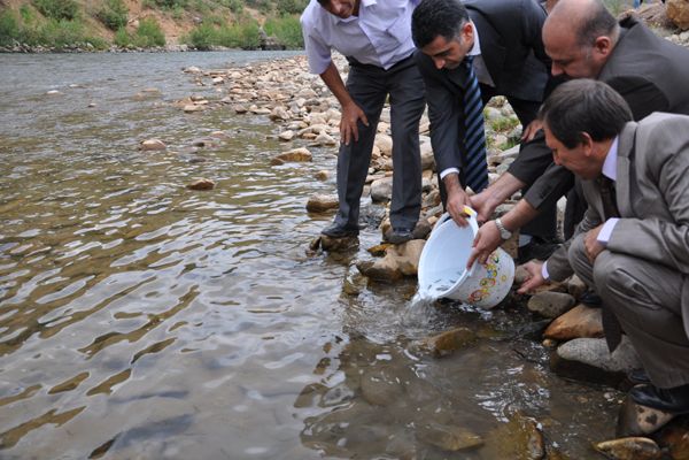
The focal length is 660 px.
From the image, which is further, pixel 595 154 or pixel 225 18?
pixel 225 18

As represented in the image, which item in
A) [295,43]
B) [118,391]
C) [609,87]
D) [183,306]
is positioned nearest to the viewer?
[609,87]

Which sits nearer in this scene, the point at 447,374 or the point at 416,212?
the point at 447,374

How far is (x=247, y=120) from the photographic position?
9086 mm

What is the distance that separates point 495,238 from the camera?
2.62m

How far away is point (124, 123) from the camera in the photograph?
340 inches

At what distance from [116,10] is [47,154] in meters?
32.3

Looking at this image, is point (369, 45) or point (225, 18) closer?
point (369, 45)

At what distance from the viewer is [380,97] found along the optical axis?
3818 millimetres

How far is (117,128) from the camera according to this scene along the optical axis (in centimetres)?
824

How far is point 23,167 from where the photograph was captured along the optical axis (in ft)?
19.8

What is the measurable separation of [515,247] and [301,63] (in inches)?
740

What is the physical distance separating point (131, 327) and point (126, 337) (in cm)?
10

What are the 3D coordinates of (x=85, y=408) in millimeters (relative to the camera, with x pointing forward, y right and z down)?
(2266, -891, 615)

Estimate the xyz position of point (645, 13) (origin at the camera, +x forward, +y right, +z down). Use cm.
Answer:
(938, 429, -308)

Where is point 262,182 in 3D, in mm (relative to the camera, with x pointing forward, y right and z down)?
(5449, -680, -395)

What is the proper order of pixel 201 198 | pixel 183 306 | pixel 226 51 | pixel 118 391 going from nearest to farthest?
pixel 118 391 → pixel 183 306 → pixel 201 198 → pixel 226 51

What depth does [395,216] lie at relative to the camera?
3.75m

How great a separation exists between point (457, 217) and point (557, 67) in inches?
29.8

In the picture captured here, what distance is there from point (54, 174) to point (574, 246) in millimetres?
4866

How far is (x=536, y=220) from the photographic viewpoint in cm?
329

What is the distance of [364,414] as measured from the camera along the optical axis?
2.24 m

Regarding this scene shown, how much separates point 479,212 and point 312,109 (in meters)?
6.87
